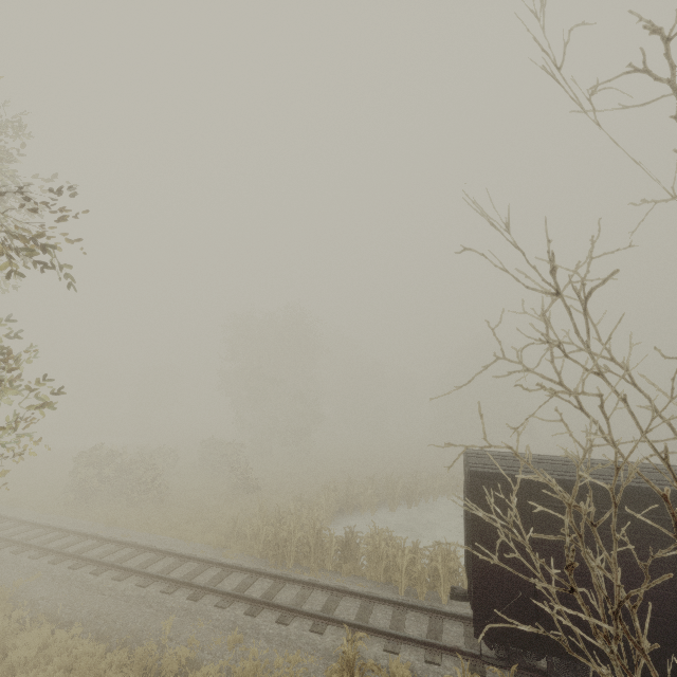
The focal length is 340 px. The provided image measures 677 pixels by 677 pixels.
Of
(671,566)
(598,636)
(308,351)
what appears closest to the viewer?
(598,636)

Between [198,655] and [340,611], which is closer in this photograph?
[198,655]

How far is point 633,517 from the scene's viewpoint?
7312mm

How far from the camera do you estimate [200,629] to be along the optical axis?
950 cm

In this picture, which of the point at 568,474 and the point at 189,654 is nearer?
the point at 568,474

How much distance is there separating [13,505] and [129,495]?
220 inches

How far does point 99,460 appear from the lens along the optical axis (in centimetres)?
2059

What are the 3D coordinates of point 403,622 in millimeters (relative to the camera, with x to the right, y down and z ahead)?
(1896, 8279, 9867)

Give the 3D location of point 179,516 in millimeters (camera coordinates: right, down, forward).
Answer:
(-8745, 9791, 18594)

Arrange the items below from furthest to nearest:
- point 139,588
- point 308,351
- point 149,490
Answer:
1. point 308,351
2. point 149,490
3. point 139,588

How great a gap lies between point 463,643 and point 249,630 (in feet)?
19.4

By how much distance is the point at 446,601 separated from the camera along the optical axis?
11.3 meters

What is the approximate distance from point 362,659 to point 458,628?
3.14 m

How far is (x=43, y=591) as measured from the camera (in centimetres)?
1095

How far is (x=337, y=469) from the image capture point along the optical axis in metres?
32.1

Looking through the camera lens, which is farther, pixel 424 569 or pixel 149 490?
pixel 149 490

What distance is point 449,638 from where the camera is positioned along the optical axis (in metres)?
9.37

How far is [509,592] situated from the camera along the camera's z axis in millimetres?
7727

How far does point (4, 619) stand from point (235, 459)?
17561mm

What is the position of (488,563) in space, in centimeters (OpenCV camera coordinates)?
(352, 528, 795)
